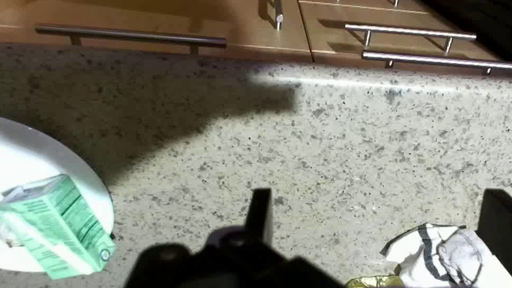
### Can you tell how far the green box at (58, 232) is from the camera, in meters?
0.401 meters

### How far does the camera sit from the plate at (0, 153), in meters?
0.398 meters

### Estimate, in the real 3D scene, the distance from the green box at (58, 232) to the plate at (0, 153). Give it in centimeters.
10.1 centimeters

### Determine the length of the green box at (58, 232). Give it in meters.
0.116 meters

